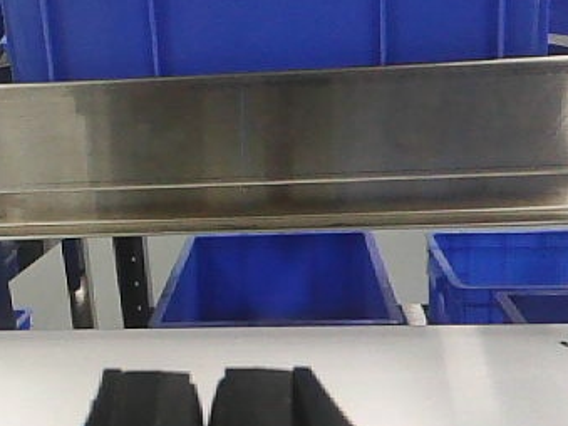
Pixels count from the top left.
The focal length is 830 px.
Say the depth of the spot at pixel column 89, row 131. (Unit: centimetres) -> In camera coordinates, the spot at pixel column 89, row 131 has a depth of 50.4 cm.
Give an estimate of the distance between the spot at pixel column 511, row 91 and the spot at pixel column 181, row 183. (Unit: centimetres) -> The distance of the spot at pixel column 511, row 91 from the spot at pixel column 181, row 183 is about 20.1 cm.
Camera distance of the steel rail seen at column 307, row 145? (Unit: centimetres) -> Looking through the camera, the steel rail seen at column 307, row 145 is about 50.2 cm away.
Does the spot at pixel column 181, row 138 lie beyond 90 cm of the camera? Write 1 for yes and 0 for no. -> 0
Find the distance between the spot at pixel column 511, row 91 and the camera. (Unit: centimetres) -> The z-distance from the camera to the spot at pixel column 511, row 91 is 49.2 cm.
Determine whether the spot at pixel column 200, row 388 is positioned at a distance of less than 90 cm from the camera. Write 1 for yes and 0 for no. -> 1
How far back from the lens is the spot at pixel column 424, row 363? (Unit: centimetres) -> Along the camera's viewing axis, the spot at pixel column 424, row 363 is 51.6 cm out.
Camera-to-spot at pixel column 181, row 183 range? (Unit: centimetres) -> Looking through the camera, the spot at pixel column 181, row 183 is about 51.1 cm away.
